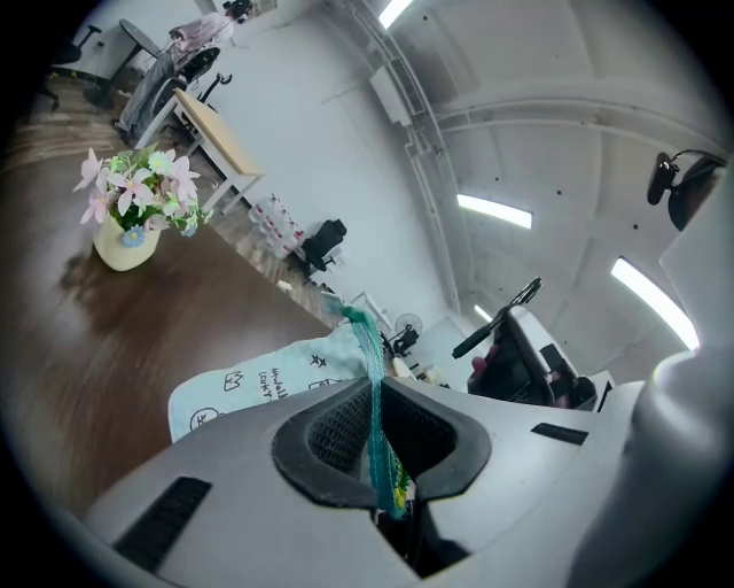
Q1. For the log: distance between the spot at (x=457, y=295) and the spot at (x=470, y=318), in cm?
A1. 138.5 centimeters

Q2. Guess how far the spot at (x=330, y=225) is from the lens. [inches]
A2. 113.0 inches

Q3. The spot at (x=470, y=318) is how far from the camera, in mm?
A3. 5439 millimeters

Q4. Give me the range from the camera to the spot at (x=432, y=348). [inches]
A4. 211.6 inches

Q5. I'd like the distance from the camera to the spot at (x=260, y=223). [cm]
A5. 242.9 centimeters

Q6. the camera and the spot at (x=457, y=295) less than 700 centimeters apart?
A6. yes

